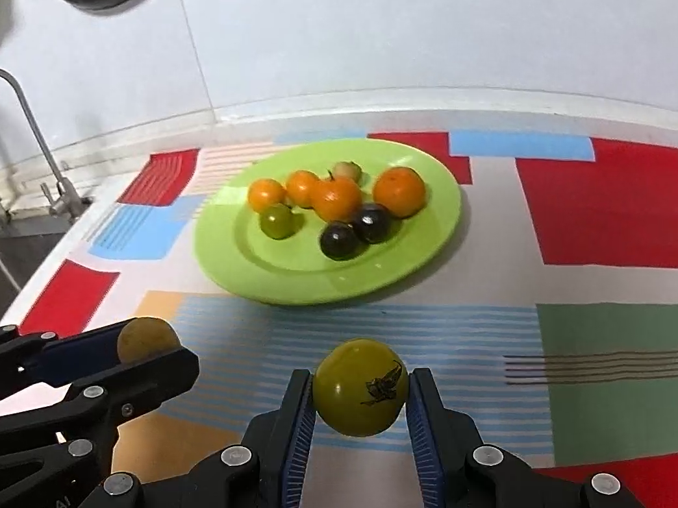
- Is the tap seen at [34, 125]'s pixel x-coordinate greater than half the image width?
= no
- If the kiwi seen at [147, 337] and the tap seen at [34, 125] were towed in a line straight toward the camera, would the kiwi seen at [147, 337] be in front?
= yes
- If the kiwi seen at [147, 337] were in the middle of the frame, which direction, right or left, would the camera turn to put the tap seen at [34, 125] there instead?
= left
